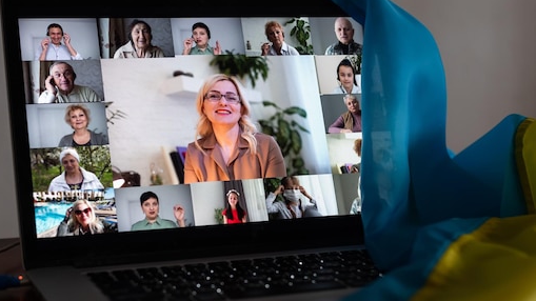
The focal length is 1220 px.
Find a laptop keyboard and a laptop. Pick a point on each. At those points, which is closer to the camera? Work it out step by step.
Laptop keyboard: at (235, 279), depth ≈ 95.2 cm
Laptop: at (155, 168), depth ≈ 109.7 cm
Compare the depths: 95.2 < 109.7
Closer to the camera: laptop keyboard
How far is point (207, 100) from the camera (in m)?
1.12
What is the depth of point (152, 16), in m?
1.12
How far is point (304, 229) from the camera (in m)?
1.12
